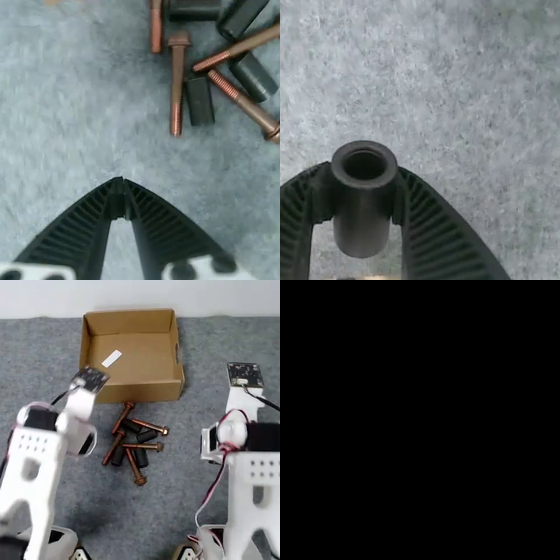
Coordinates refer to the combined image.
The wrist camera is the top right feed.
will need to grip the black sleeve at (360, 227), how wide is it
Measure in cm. 1.8 centimeters
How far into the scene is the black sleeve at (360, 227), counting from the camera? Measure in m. 0.124 meters
